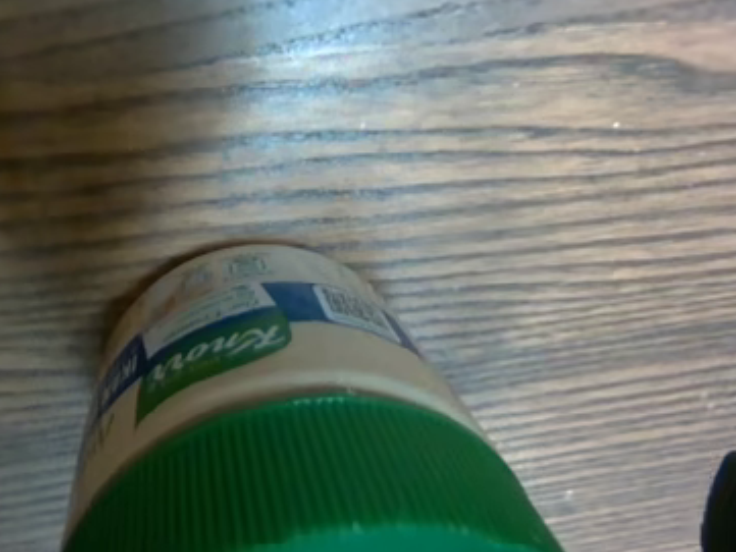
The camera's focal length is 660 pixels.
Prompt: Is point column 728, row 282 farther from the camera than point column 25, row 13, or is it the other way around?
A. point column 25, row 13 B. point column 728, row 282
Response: B

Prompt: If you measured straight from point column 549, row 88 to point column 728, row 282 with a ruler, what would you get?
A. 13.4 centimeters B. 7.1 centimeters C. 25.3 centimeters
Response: B

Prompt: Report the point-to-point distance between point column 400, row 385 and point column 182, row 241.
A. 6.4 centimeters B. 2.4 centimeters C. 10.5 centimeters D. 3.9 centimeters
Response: A

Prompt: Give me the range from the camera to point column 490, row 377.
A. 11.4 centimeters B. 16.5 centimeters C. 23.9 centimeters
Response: B

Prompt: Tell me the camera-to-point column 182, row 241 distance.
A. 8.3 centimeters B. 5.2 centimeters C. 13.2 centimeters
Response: C

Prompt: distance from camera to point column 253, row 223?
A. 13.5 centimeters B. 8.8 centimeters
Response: A

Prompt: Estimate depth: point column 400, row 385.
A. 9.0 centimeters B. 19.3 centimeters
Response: A

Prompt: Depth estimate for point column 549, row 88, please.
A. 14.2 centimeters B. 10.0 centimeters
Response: A

